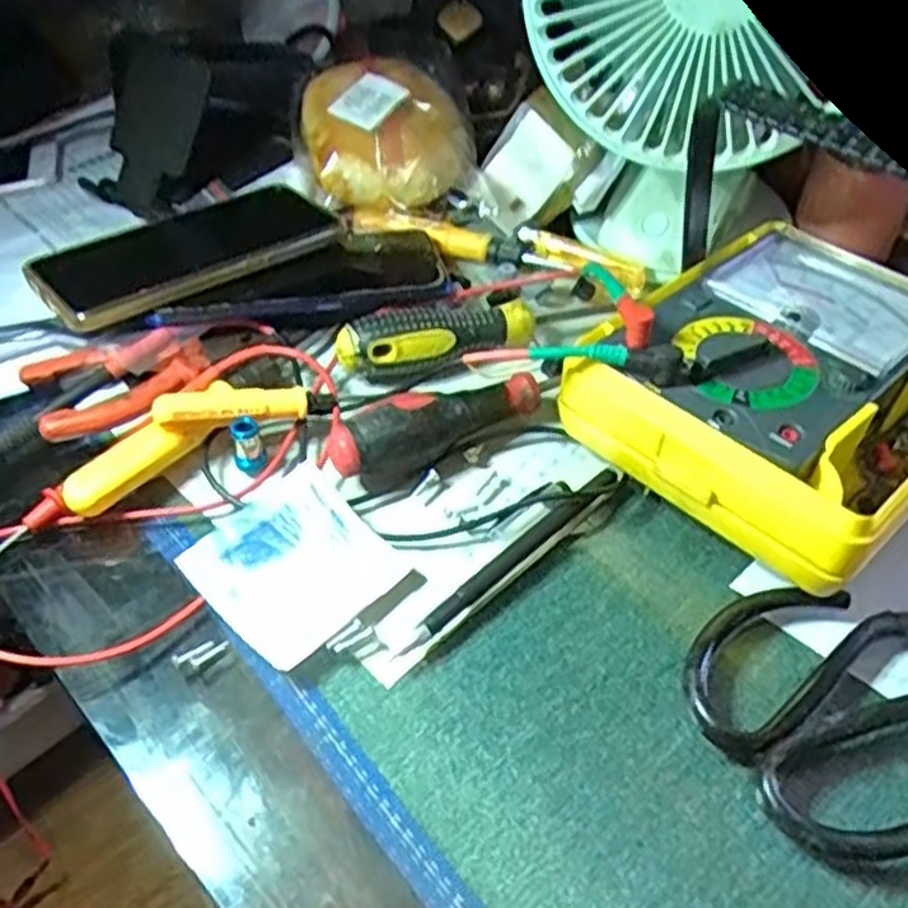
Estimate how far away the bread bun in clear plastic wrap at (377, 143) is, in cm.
53.2
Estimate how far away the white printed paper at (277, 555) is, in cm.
36.5
